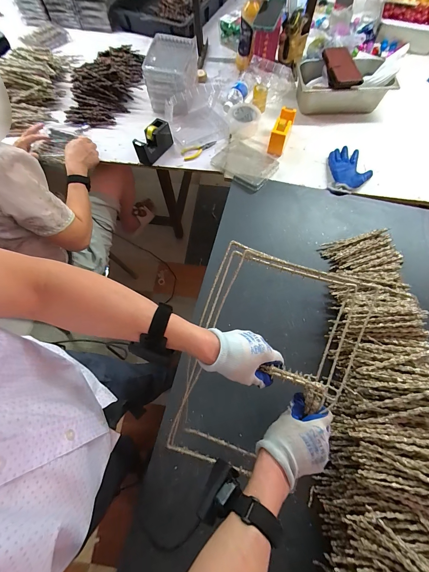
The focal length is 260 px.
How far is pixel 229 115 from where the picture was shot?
2.884 feet

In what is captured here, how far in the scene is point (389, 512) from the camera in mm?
425

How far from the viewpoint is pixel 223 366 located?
36.1cm

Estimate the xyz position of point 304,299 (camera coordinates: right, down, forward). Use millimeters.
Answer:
(231, 35, 665)

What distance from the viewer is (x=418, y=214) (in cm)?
75.7

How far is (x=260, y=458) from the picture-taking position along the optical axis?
1.209 ft

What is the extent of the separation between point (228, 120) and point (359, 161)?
456 millimetres

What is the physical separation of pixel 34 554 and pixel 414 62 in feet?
5.459

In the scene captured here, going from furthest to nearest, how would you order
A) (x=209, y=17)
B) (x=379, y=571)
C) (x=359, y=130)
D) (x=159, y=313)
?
(x=209, y=17) → (x=359, y=130) → (x=379, y=571) → (x=159, y=313)

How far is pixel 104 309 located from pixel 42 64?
1.141 m

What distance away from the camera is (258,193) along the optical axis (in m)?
0.788

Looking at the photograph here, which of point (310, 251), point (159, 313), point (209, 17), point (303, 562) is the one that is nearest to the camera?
point (159, 313)

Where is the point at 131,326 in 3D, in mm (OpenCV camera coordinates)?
(-108, 52, 334)

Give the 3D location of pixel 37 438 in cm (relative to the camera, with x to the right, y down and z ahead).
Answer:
(-16.9, 14.5, 24.6)

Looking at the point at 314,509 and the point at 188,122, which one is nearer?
the point at 314,509

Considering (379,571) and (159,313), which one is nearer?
(159,313)

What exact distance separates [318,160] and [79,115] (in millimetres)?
848

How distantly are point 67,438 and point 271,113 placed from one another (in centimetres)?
105.3

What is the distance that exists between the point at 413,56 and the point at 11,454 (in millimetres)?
1648

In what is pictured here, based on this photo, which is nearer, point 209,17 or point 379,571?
point 379,571

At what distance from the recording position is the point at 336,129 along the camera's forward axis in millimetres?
892

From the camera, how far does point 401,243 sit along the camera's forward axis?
2.403 feet

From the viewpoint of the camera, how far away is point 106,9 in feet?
3.496
